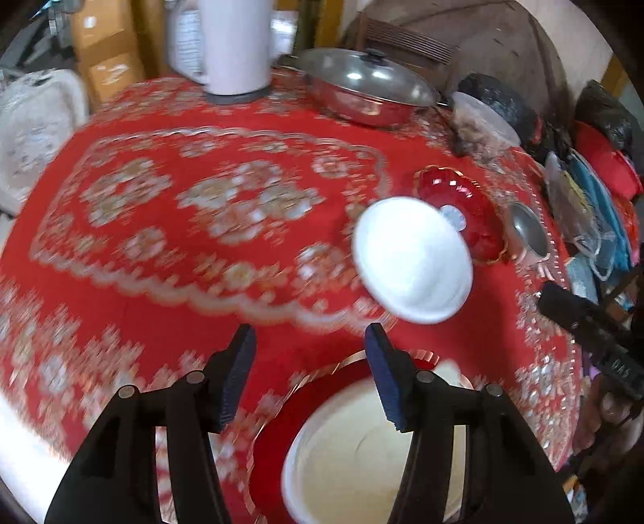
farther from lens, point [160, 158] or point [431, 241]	point [160, 158]
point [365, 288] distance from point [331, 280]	3.6 centimeters
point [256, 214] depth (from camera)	27.5 centimeters
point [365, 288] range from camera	25.1 centimeters
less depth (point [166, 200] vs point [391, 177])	point [166, 200]
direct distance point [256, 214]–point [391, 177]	19.8 centimeters
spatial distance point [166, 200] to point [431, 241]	32.9 centimeters
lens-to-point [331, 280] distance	25.1 centimeters
